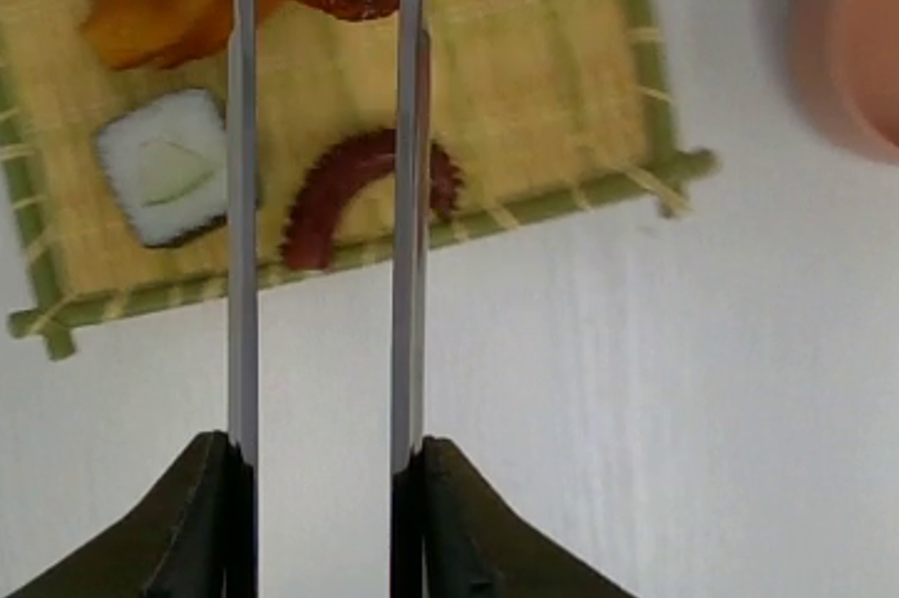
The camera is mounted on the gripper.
For a 23mm opening, is the sushi roll at pixel (162,152) narrow enough? True or false? -> false
camera to the sushi roll at pixel (162,152) distance pls
In millimetres, please. -> 292
What is the Euclidean distance between the food at pixel (162,16) and the sushi roll at pixel (162,152) in millimetres? -> 42
